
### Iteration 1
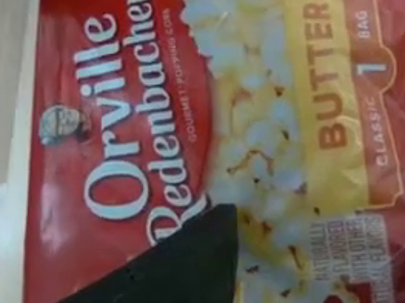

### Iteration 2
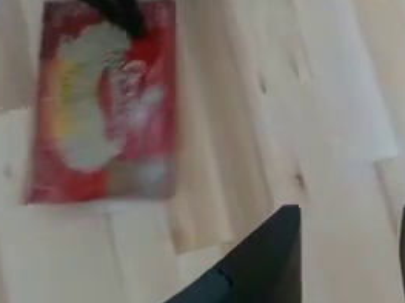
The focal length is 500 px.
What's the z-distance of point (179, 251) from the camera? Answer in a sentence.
Point (179, 251) is at a depth of 34.9 cm.

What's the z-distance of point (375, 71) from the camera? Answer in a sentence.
The distance between the camera and point (375, 71) comes out to 32.5 cm.

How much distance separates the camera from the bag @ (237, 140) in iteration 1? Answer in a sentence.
By my estimate, the bag @ (237, 140) in iteration 1 is 11.1 cm from the camera.

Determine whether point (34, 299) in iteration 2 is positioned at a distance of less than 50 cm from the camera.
Yep.

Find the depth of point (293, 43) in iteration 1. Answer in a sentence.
In camera coordinates, point (293, 43) in iteration 1 has a depth of 11.0 cm.

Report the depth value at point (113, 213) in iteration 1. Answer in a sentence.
The range from the camera to point (113, 213) in iteration 1 is 12.0 cm.

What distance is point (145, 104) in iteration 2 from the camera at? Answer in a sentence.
Seen from the camera, point (145, 104) in iteration 2 lies at a depth of 37.8 cm.

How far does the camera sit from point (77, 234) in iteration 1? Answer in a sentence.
From the lens, point (77, 234) in iteration 1 is about 12.1 cm away.

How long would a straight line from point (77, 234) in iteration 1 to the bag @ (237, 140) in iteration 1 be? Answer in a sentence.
As the crow flies, point (77, 234) in iteration 1 to the bag @ (237, 140) in iteration 1 is 4.3 cm.

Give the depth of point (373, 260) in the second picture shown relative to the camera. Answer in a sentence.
Seen from the camera, point (373, 260) in the second picture shown lies at a depth of 30.3 cm.

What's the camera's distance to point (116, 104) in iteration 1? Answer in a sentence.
The photo places point (116, 104) in iteration 1 at a depth of 12.3 cm.

